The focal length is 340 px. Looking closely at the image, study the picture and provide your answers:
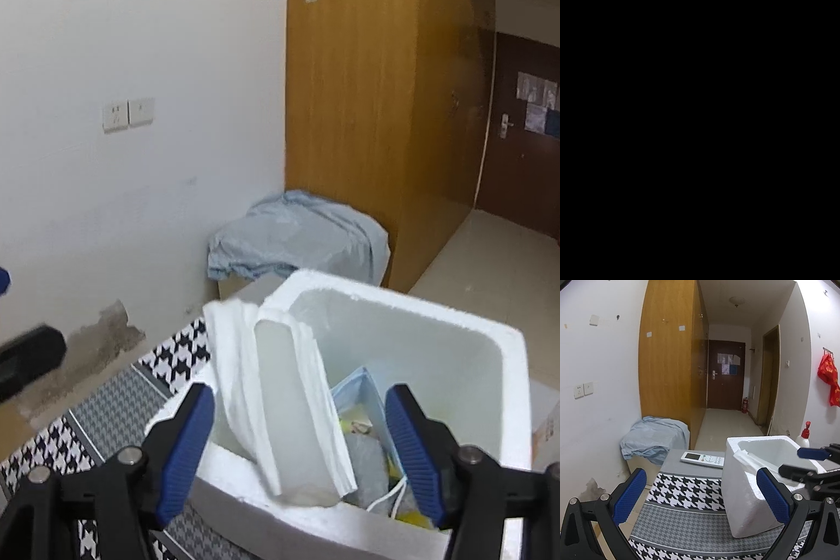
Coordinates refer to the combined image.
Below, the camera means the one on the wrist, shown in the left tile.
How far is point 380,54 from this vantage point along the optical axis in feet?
3.263

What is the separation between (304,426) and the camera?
0.131 metres

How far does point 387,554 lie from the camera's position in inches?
3.38

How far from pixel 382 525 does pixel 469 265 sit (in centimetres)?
240.5

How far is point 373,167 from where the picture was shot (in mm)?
1244

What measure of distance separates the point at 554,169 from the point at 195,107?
11.037 ft

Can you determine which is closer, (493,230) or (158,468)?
(158,468)

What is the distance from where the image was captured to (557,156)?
7.550 feet

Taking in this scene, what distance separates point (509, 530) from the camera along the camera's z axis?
0.081 m

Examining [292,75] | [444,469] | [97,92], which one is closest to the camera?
[444,469]

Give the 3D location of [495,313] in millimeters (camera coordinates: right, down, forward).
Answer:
(1252, 177, 1648)

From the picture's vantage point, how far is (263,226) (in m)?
1.317

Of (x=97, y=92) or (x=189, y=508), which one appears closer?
(x=189, y=508)

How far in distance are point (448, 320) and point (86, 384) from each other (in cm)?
122.7

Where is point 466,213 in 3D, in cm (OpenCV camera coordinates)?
(181.6, -68.7, 286.2)

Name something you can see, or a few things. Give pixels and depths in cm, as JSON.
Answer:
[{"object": "foam box", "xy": [511, 368], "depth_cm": 16.0}, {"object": "folded white cloth", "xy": [277, 395], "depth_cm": 14.2}]

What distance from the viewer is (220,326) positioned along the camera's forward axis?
0.566 feet

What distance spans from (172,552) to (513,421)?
0.270 metres
